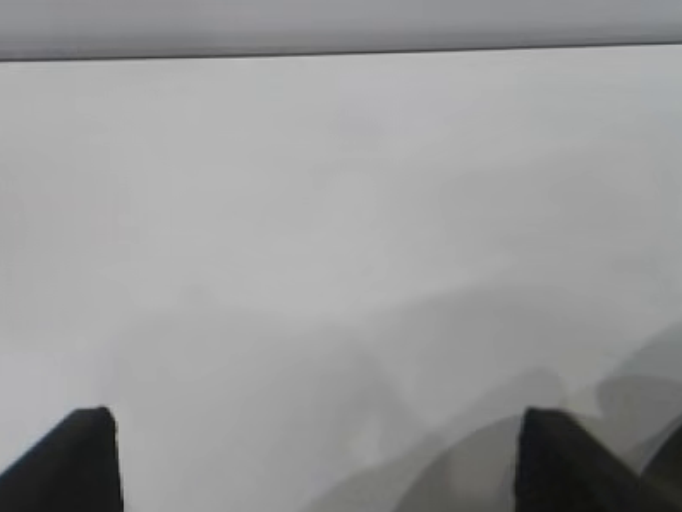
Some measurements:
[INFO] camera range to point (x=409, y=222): 34.6 centimeters
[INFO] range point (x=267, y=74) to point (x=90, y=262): 11.3 centimeters
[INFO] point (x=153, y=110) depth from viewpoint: 30.5 centimeters
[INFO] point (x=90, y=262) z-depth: 27.0 centimeters
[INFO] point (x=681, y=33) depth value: 50.4 centimeters
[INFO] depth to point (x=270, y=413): 28.2 centimeters
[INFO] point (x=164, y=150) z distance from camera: 30.0 centimeters
